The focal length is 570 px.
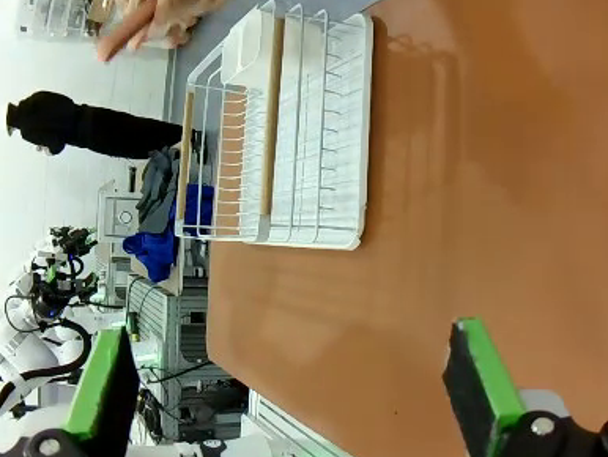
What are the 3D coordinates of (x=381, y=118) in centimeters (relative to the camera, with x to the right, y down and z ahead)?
(9.8, -13.7, 70.7)

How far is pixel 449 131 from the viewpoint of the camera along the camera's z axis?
58.6 cm

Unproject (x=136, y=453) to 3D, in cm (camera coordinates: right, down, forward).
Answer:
(-31.8, 43.1, 100.5)

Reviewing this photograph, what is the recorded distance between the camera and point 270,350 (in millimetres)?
953

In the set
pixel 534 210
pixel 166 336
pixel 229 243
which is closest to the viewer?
pixel 534 210

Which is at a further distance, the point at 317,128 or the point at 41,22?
the point at 41,22

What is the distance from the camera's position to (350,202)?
72.7 cm

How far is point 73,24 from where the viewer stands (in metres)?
4.945

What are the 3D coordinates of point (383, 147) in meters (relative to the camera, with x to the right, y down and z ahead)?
(0.098, -0.100, 0.697)

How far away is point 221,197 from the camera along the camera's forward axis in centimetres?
126.4

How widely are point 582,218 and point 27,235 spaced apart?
536.8cm

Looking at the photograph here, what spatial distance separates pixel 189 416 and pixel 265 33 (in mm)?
1975

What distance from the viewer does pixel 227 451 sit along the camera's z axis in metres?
1.085

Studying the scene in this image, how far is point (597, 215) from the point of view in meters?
0.409

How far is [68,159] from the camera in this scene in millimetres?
5166

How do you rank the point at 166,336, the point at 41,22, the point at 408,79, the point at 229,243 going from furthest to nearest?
the point at 41,22, the point at 166,336, the point at 229,243, the point at 408,79

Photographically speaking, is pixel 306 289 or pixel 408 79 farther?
pixel 306 289

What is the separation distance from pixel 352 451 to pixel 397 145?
38.9cm

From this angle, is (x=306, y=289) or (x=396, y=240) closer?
(x=396, y=240)

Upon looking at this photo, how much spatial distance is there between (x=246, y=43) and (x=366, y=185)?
255 millimetres

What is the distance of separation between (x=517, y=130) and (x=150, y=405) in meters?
2.021

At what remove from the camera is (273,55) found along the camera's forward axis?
0.733 metres

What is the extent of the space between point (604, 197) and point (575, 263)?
58 mm
